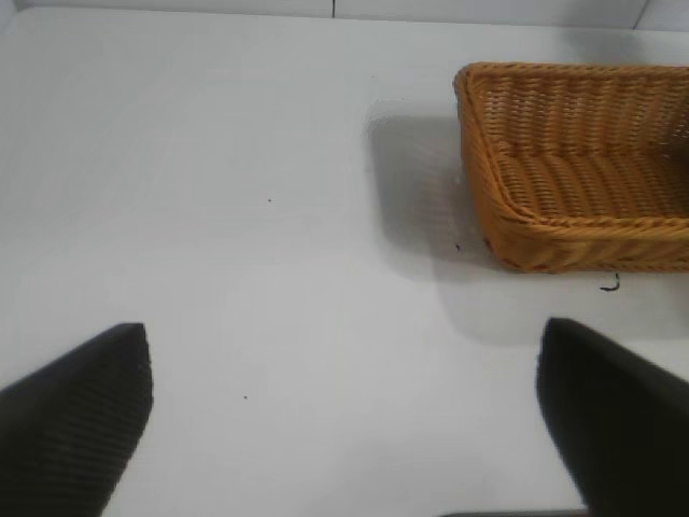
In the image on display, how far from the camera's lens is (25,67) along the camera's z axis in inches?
23.09

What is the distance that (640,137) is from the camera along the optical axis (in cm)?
52.8

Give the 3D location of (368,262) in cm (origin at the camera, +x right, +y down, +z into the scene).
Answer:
(1.4, 1.5, 45.3)

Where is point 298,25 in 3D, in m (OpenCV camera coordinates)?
(-0.063, -0.263, 0.671)

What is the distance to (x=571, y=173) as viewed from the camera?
20.18 inches

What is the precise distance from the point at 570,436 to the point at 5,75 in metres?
0.647

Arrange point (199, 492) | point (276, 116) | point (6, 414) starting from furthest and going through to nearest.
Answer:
point (276, 116), point (199, 492), point (6, 414)

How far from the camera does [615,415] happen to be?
0.311 ft

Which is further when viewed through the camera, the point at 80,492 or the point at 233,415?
the point at 233,415

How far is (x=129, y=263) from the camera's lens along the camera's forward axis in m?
0.436

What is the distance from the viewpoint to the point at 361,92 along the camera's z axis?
0.597 m

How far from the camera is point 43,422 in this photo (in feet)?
0.273

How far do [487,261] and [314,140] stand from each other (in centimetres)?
20.5

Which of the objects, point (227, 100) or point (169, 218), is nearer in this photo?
point (169, 218)

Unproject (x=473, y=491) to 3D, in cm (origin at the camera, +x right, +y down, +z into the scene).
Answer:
(7.5, 15.2, 34.3)

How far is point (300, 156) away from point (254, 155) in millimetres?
43

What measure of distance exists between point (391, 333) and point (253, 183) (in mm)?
191

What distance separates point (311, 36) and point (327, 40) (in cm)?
2.1

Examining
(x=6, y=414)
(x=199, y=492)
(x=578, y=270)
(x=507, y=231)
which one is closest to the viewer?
(x=6, y=414)

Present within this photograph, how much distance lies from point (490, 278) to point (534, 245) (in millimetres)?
66

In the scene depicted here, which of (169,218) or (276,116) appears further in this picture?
(276,116)

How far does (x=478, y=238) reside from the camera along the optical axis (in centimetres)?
47.6

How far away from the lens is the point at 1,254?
1.421 feet
